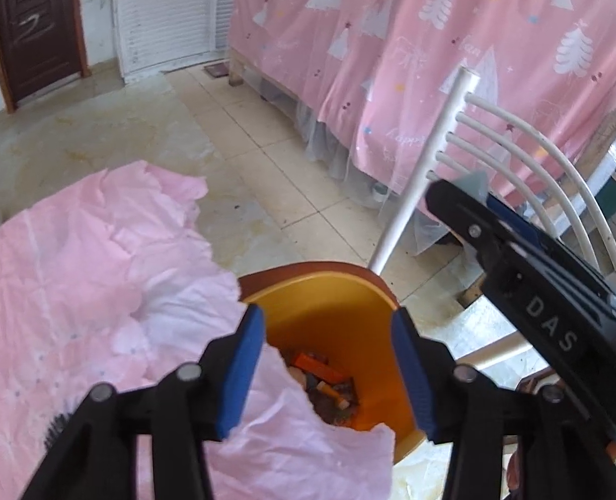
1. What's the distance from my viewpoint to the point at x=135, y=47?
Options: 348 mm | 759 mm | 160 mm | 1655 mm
1655 mm
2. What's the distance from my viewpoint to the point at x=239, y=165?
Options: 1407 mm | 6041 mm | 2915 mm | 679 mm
1407 mm
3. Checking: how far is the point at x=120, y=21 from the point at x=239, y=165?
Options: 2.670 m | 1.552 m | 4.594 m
1.552 m
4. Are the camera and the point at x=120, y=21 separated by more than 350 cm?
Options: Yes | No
No
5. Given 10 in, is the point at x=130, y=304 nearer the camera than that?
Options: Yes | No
Yes
